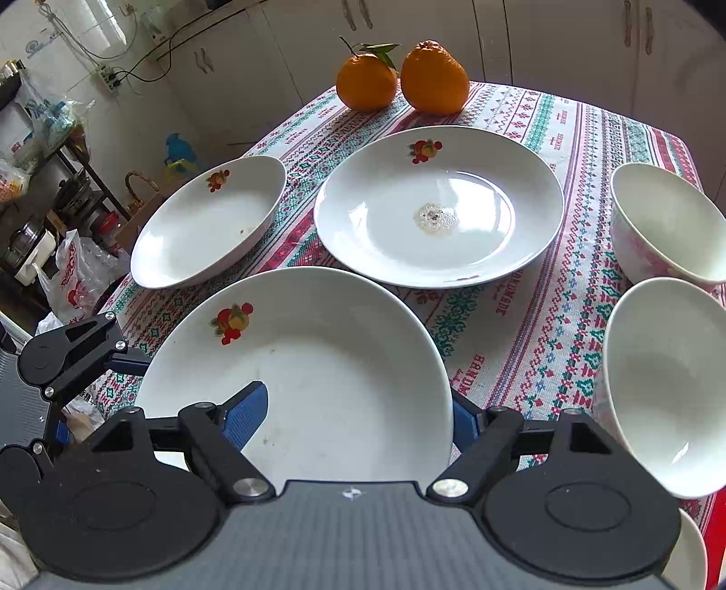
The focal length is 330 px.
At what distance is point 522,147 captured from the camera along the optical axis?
0.736 feet

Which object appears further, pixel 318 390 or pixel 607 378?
pixel 318 390

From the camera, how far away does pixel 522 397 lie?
0.160 meters

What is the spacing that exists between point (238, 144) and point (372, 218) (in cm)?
170.5

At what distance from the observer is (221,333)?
181mm

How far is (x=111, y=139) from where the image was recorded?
1223 mm

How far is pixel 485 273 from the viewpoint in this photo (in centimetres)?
18.8

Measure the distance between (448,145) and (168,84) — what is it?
73.40 inches

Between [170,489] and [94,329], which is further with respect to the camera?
[94,329]

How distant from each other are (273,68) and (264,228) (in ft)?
4.108

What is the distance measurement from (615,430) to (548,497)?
0.081 meters

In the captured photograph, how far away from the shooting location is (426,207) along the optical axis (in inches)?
10.20

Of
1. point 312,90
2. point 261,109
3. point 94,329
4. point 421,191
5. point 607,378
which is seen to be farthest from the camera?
point 261,109

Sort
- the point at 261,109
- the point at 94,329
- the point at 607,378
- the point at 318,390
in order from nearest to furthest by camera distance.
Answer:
the point at 607,378 < the point at 318,390 < the point at 94,329 < the point at 261,109

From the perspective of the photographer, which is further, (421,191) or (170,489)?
(421,191)

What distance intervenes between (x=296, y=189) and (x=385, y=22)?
0.889m

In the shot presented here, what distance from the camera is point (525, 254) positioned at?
0.619ft

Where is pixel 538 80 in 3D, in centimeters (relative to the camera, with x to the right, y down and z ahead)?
(53.5, -65.9, 68.5)

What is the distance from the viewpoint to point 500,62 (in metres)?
0.706

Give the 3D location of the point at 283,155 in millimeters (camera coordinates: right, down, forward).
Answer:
(-83, -191, 377)

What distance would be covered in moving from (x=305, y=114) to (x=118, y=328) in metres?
0.400

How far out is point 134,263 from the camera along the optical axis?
0.285 metres

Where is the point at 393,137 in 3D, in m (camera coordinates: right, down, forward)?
(0.038, -0.156, 0.274)
